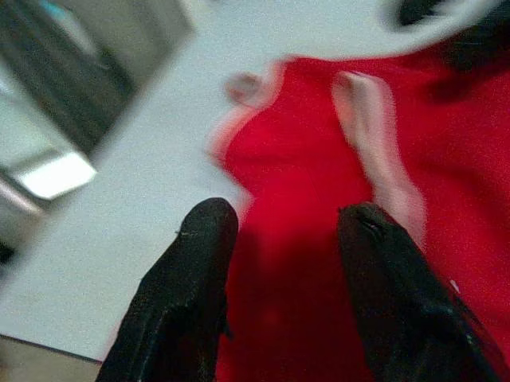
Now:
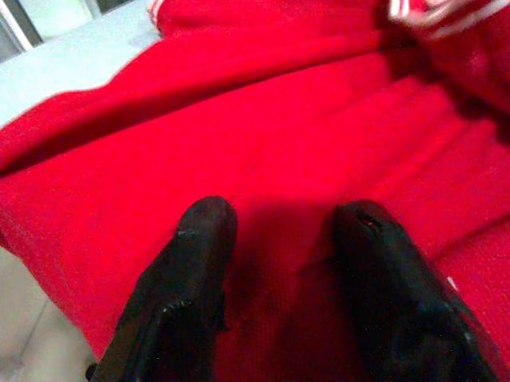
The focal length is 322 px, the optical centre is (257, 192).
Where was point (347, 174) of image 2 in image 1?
hidden
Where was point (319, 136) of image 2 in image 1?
hidden
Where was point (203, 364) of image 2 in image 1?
on the gripper
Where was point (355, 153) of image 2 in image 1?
hidden
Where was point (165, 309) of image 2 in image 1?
on the gripper
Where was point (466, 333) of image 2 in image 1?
on the gripper
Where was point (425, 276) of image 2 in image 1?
on the gripper
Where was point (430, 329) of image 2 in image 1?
on the gripper
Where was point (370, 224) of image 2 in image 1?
on the gripper
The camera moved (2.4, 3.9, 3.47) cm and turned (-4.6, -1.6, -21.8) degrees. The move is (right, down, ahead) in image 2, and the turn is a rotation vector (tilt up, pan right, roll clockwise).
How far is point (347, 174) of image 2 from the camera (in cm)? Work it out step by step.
Same point in image 1: hidden, so can't triangulate
Depth ≈ 10.6 cm
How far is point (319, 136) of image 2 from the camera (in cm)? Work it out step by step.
Same point in image 1: hidden, so can't triangulate
Depth ≈ 11.7 cm
